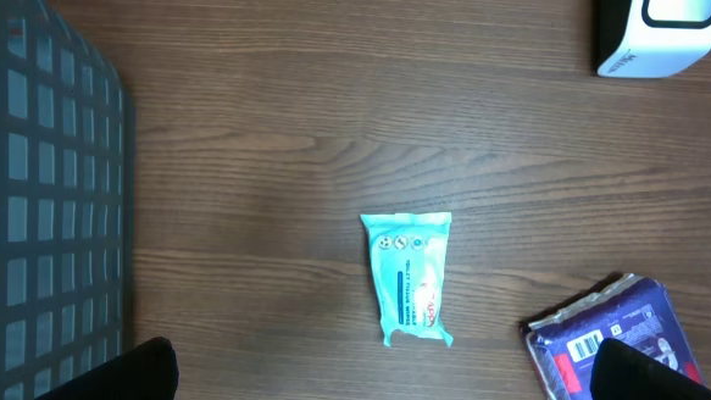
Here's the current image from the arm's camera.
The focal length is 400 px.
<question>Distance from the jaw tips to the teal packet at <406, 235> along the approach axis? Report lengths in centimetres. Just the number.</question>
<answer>26.3</answer>
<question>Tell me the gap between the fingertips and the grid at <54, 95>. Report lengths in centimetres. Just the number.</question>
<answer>29.4</answer>
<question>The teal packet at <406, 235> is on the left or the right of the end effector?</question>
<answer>right</answer>
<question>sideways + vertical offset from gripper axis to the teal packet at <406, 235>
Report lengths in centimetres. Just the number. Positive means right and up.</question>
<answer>(2.8, -10.7)</answer>
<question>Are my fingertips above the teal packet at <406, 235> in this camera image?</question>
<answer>no</answer>
